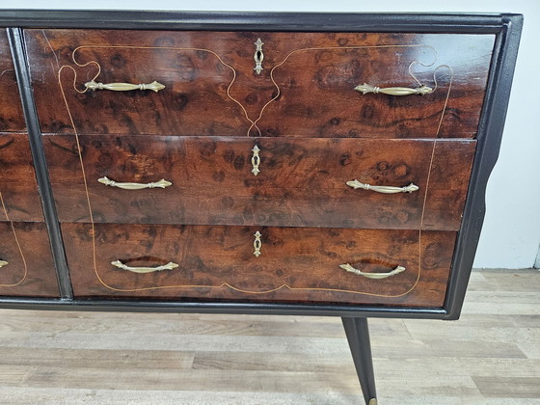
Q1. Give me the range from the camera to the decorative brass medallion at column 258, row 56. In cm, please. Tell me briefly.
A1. Depth: 90.8cm.

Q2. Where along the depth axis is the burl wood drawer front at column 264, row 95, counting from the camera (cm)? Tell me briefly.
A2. Around 92.9cm.

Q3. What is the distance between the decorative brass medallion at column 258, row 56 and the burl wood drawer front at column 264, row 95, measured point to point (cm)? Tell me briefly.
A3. Approximately 6.6cm.

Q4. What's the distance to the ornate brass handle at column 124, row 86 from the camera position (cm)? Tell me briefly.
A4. 92.1cm, roughly.

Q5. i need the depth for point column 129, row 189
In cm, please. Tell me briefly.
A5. Roughly 98.5cm from the viewpoint.

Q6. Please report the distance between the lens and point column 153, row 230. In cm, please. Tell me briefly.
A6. Approximately 102.0cm.

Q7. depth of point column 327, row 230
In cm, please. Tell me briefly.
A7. Roughly 100.9cm.

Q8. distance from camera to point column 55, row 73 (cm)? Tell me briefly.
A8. That's 92.6cm.

